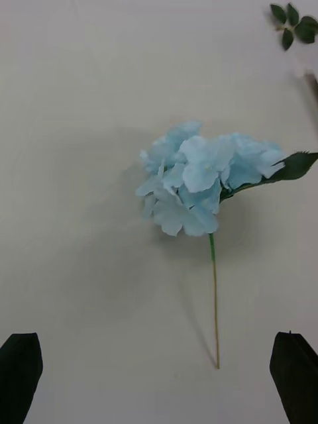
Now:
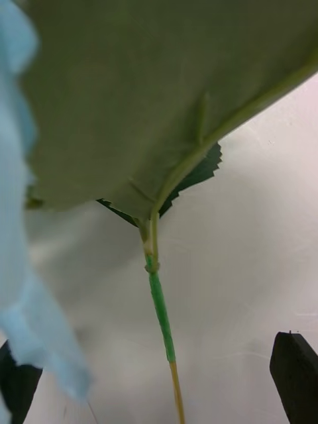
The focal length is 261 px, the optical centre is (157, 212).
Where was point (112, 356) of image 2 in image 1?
[186, 265]
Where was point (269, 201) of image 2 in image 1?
[255, 210]
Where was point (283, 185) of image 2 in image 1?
[262, 203]
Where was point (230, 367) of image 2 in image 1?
[231, 279]
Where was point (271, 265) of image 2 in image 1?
[253, 240]
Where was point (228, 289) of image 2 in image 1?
[233, 247]
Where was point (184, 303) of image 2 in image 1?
[214, 249]
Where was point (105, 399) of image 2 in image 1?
[182, 280]
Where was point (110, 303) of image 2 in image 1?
[185, 244]
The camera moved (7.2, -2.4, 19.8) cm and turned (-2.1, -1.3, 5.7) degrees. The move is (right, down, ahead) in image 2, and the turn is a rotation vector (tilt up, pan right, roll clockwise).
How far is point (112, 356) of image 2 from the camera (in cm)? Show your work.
Match in image 1: (186, 265)
Lens distortion: small
Without the rotation = (186, 265) rotated by (2.1, 1.3, -5.7) degrees = (196, 252)
Shift in y = 252 - 356 = -104 px
Pixels from centre = 252 - 212 = 40 px
Depth = (focal length * move down - pixels from centre * move ahead) / shift = (261 * (-2.4) - 40 * 19.8) / (-104) = (-626.4 - 792) / (-104) = -1418.4 / (-104) = 13.6 cm
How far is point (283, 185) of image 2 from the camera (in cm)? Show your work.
Match in image 1: (262, 203)
Lens distortion: small
Without the rotation = (262, 203) rotated by (2.1, 1.3, -5.7) degrees = (267, 182)
Shift in x = 267 - 283 = -16 px
Pixels from centre = 267 - 157 = 110 px
Depth = (focal length * move right - pixels from centre * move ahead) / shift = (261 * 7.2 - 110 * 19.8) / (-16) = (1879.2 - 2178) / (-16) = -298.8 / (-16) = 18.7 cm
